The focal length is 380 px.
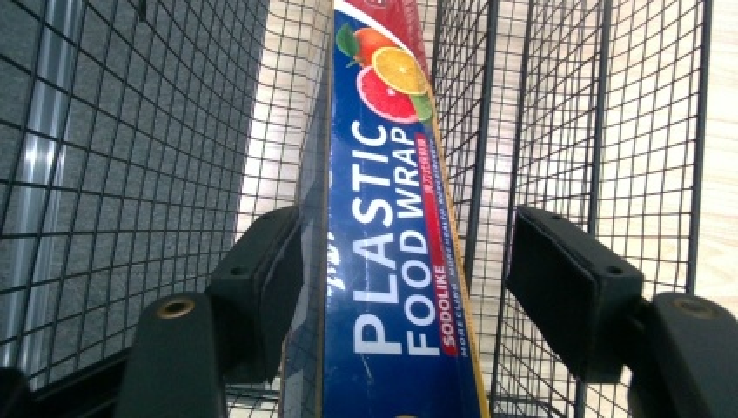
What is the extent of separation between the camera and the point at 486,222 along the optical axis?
0.305m

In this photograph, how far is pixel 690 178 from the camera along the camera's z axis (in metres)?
0.316

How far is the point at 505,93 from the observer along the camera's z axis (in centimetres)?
31.2

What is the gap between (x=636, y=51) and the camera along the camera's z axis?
0.320 metres

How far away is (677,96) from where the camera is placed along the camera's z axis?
320mm

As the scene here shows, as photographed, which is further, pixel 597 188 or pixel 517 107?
pixel 517 107

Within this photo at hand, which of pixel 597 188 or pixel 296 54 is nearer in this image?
pixel 597 188

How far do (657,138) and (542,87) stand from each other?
0.354ft

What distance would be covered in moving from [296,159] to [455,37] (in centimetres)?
15.9

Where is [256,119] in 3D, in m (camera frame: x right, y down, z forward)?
(-0.089, -0.071, 0.297)

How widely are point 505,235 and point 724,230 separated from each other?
0.189 m

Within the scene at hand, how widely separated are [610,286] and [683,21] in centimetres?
38.5

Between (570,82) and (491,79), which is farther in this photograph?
(570,82)

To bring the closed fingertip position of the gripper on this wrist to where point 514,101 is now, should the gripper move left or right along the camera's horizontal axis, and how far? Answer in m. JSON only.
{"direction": "right", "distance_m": 0.110}

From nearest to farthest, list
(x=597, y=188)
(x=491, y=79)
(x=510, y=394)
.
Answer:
(x=491, y=79) < (x=597, y=188) < (x=510, y=394)

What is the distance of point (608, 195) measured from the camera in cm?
31.4

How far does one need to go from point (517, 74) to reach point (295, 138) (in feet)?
0.628

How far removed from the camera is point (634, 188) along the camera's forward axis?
0.314 meters

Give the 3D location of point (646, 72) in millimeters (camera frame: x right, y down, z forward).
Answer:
(236, -117, 319)

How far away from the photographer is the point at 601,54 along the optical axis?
6.63 inches

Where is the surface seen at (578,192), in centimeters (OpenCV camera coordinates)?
(17.1, -1.4, 30.7)

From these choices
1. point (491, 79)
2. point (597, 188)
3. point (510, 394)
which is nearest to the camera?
point (491, 79)

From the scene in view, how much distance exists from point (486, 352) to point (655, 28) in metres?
0.310

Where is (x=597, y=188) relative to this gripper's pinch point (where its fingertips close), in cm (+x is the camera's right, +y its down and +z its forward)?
(9.0, -1.6, 5.0)

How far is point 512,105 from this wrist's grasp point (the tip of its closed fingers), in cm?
24.5

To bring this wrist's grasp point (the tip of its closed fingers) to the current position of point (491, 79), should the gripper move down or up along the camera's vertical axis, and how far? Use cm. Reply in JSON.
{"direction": "up", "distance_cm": 5.6}

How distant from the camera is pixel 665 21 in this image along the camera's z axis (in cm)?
32.1
